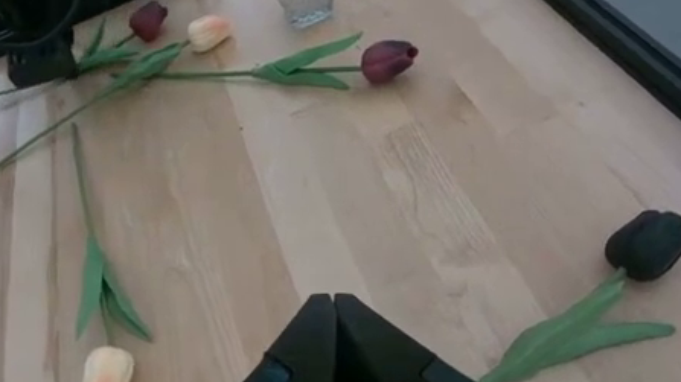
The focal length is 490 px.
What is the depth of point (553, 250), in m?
0.319
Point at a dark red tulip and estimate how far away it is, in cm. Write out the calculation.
Pixel: (387, 57)
Edge pixels: (364, 75), (408, 43)
Span in the image = √((408 - 364)² + (75 - 43)²) = 54 px
Physical span ≈ 4.5 cm
Distance from the camera = focal length · physical span / span in the image = 490 · 4.5 / 54 = 40.8 cm
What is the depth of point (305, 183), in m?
0.401
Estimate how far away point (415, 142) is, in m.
0.396
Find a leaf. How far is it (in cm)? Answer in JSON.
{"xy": [93, 268], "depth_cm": 38.9}
